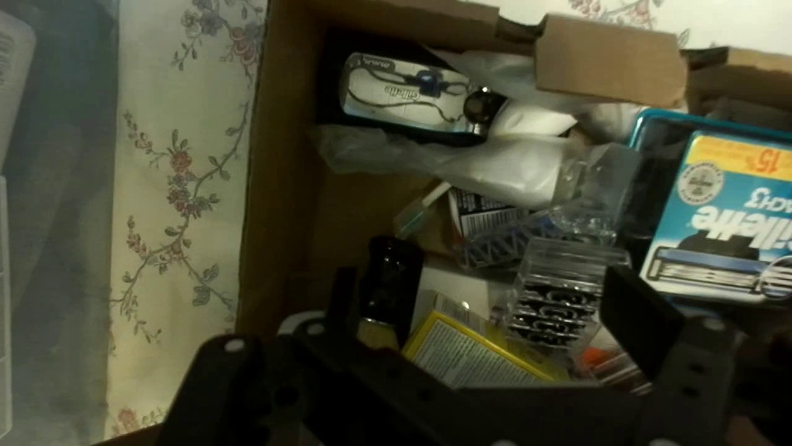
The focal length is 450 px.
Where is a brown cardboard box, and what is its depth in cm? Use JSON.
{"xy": [272, 186], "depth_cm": 23.1}
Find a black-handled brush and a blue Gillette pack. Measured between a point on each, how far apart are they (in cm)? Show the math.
Black-handled brush: at (389, 279), depth: about 27.7 cm
Blue Gillette pack: at (730, 216), depth: about 21.6 cm
Offset across the image: about 16.8 cm
Depth offset = 27.7 - 21.6 = 6.1 cm
Total distance = sqrt(offset across the image^2 + depth offset^2) = sqrt(16.8^2 + 6.1^2) = 17.9 cm
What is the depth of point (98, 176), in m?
0.302
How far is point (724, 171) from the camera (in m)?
0.209
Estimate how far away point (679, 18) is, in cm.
25.2
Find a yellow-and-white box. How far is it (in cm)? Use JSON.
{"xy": [476, 357], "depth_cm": 25.1}
